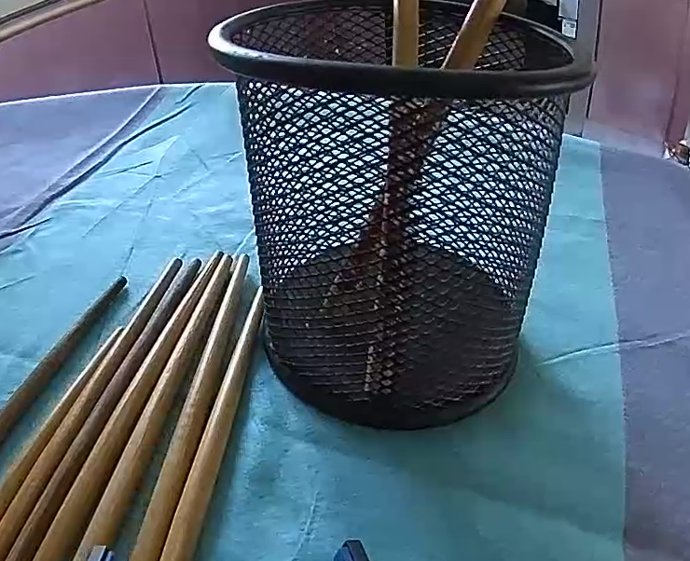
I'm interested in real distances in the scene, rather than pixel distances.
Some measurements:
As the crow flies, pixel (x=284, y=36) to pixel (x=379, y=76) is 6.9 cm.
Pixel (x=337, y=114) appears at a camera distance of 10.7 cm.
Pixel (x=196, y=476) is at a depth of 13.3 cm.
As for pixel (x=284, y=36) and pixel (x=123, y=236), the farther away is pixel (x=123, y=236).
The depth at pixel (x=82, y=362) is 17.0 cm.
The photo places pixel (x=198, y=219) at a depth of 23.7 cm.
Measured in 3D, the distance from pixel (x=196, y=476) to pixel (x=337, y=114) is 9.2 cm.
